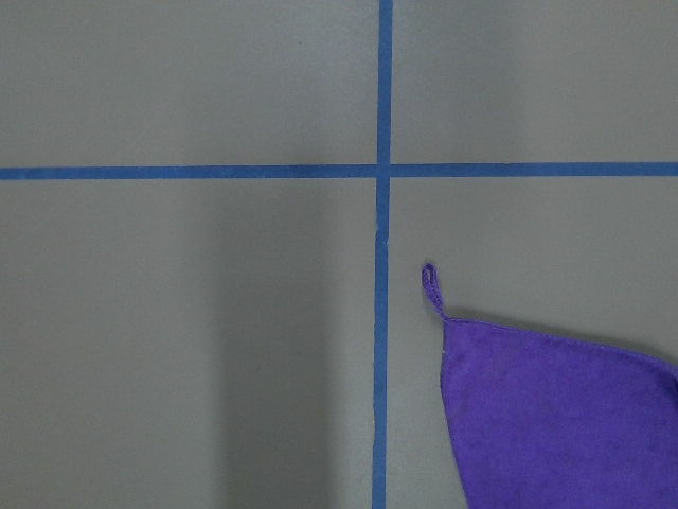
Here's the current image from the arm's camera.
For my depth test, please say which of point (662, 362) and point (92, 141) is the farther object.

point (92, 141)

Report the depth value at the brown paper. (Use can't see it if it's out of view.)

can't see it

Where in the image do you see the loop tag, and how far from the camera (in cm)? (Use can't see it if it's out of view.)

(429, 278), 36.1 centimeters

